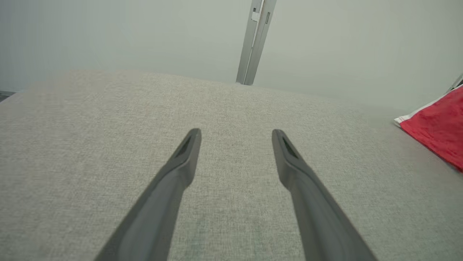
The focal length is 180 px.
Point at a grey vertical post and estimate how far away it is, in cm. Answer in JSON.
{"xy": [258, 41], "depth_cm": 63.0}
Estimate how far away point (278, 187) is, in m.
0.190
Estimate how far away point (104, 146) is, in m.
0.194
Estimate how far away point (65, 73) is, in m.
0.325
